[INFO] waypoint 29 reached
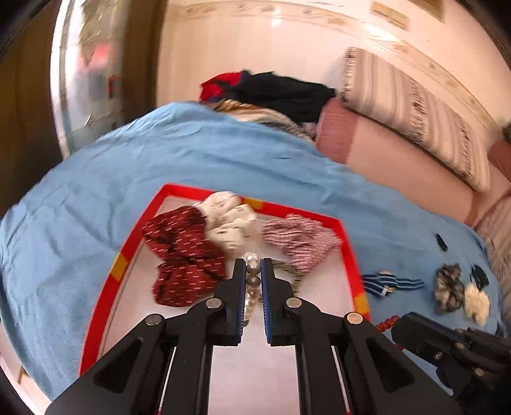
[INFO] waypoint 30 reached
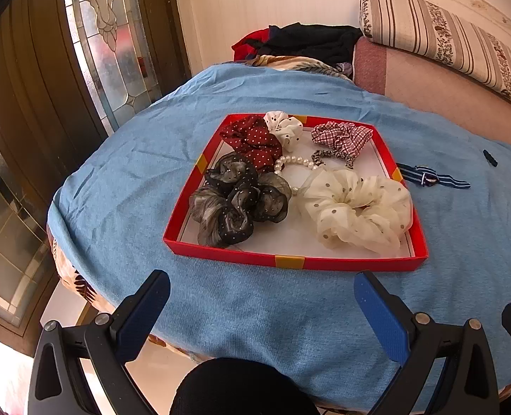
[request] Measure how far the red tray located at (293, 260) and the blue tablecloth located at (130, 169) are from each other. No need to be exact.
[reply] That's roughly 32 cm.
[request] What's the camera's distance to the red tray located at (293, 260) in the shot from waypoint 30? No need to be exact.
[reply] That's 18 cm.
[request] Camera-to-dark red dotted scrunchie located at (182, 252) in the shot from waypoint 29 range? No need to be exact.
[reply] Roughly 17 cm.
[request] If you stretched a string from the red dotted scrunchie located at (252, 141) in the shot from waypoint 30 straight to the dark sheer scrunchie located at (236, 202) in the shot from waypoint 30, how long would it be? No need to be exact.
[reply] Estimated: 11 cm.
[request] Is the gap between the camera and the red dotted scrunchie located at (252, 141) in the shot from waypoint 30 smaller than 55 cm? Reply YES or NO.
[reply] YES
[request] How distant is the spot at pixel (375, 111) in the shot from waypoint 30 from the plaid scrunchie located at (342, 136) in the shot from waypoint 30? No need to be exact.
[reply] Roughly 23 cm.
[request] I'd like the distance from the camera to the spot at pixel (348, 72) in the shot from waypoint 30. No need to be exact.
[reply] The spot at pixel (348, 72) in the shot from waypoint 30 sits about 58 cm away.
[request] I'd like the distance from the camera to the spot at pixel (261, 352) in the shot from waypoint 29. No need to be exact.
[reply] 15 cm.
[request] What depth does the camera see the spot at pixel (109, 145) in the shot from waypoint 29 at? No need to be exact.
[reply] Looks like 36 cm.
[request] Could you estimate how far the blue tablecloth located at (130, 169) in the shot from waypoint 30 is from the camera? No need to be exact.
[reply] Approximately 33 cm.
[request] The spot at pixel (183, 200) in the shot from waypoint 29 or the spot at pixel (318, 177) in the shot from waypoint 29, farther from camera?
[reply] The spot at pixel (318, 177) in the shot from waypoint 29 is further away.
